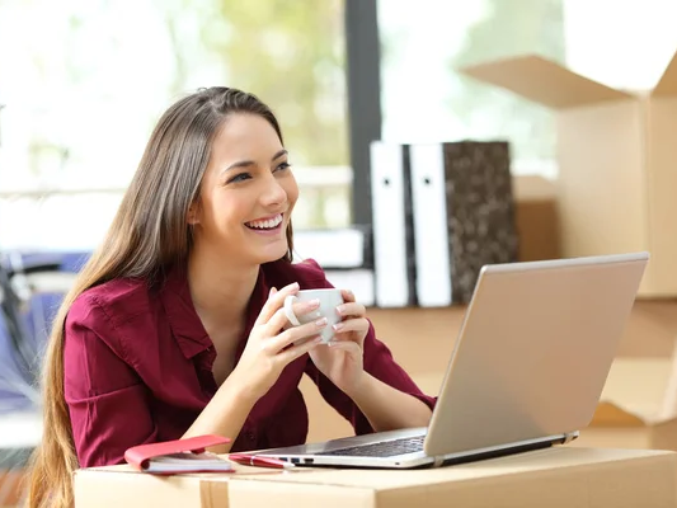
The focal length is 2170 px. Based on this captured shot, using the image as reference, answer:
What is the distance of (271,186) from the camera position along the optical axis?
8.75 ft

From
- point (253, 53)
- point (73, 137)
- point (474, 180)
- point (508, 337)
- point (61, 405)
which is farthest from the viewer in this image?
point (253, 53)

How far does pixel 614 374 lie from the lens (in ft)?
13.0

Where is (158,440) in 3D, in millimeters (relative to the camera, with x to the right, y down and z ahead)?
(-213, 220, 2567)

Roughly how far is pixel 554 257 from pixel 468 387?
2.72 metres

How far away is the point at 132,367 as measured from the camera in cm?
253

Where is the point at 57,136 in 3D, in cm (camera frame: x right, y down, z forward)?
(-73, -31, 566)

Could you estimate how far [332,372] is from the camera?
2650mm

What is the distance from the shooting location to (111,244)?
276 centimetres

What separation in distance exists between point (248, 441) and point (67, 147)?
2.62m

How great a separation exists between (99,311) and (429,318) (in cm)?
179

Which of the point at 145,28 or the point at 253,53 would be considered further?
the point at 253,53

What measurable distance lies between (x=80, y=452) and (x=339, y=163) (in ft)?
18.3

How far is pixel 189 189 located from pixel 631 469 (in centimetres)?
85

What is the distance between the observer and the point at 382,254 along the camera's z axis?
448cm

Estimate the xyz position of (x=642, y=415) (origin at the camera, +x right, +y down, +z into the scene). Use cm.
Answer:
(48, 26, 342)

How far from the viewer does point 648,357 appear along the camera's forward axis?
4.23m

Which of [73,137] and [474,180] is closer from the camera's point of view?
[474,180]

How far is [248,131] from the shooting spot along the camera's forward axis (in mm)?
2697

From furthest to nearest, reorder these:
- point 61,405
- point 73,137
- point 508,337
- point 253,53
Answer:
1. point 253,53
2. point 73,137
3. point 61,405
4. point 508,337

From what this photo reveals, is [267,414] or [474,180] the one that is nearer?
[267,414]

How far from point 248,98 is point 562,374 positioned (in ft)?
2.67

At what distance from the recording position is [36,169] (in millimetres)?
6471
